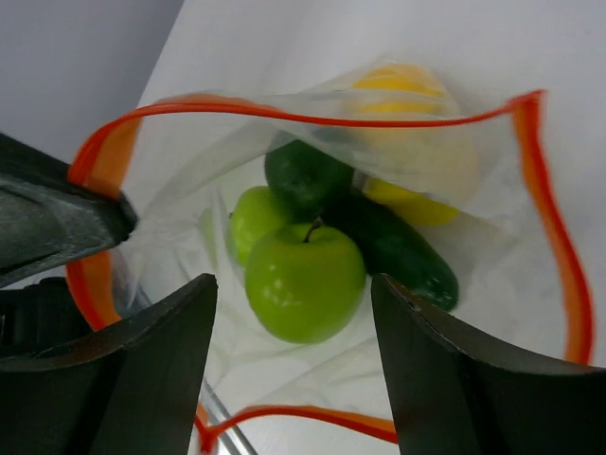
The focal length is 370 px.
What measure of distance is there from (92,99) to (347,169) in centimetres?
53.4

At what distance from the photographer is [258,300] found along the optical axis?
0.746 feet

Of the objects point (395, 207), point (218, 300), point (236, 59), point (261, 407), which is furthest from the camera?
point (236, 59)

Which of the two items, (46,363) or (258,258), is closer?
(46,363)

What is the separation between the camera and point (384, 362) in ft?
0.418

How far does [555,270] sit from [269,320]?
18.2cm

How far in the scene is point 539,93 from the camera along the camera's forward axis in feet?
0.833

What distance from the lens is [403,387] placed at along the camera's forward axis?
0.347 ft

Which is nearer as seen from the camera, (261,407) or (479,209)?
(479,209)

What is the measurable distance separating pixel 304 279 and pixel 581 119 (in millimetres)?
206

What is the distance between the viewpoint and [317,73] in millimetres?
375

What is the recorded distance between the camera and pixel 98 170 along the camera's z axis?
9.5 centimetres

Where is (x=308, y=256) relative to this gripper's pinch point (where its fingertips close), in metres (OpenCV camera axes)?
(0.007, -0.005, 0.074)

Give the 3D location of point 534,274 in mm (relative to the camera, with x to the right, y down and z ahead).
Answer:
(150, 28, 238)

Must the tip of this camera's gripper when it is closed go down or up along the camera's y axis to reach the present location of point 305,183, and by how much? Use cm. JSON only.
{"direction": "up", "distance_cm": 5.2}

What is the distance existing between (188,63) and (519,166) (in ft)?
1.475

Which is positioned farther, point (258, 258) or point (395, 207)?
point (395, 207)

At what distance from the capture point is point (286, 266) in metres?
0.220

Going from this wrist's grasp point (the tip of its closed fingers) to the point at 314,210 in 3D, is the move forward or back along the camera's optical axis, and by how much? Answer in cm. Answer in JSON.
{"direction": "forward", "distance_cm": 11.6}

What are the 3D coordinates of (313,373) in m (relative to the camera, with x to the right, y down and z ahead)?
(0.010, 0.124, 0.322)

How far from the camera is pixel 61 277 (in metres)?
0.417

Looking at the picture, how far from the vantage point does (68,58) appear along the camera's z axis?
554 mm

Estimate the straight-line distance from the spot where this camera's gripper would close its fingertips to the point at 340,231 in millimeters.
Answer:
113

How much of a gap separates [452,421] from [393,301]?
47 mm

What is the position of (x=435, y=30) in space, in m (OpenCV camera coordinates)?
(0.110, -0.167, 0.307)

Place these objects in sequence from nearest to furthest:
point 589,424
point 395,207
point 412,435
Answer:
point 589,424
point 412,435
point 395,207

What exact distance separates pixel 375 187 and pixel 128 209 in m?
0.188
